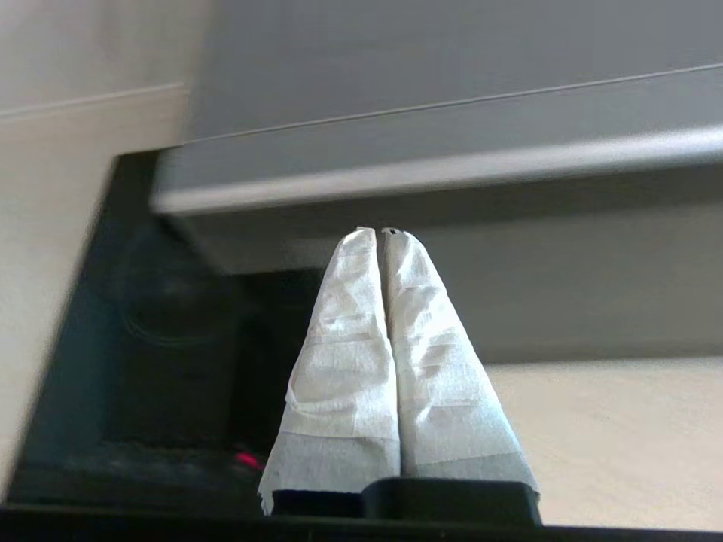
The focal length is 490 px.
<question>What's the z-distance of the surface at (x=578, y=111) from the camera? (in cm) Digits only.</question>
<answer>16</answer>
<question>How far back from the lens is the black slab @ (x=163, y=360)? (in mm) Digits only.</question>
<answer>448</answer>
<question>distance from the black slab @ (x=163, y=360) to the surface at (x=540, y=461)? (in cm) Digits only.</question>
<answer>34</answer>
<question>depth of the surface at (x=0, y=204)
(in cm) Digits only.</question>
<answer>60</answer>
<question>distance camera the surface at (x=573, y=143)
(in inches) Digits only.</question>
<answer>6</answer>
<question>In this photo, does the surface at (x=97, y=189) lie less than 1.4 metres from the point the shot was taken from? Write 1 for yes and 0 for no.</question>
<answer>1</answer>
